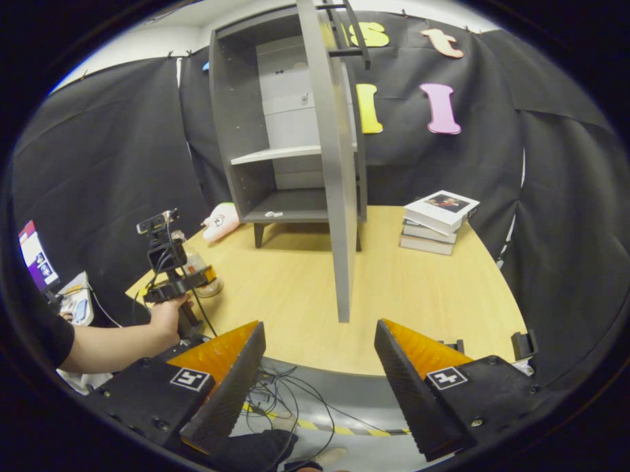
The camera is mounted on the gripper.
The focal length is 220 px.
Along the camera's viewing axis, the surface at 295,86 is twenty-two inches out.
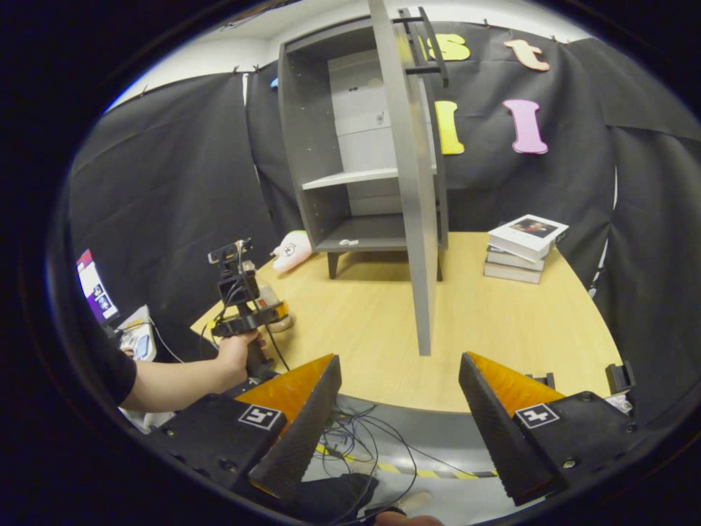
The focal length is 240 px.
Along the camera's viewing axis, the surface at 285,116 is nineteen inches out.
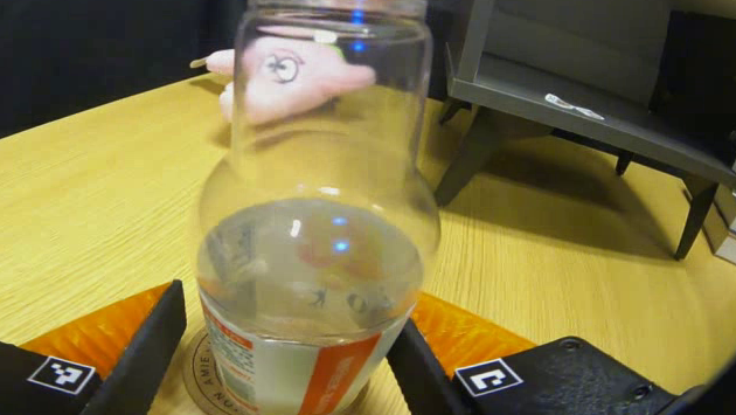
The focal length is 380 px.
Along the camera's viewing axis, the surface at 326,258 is three inches out.
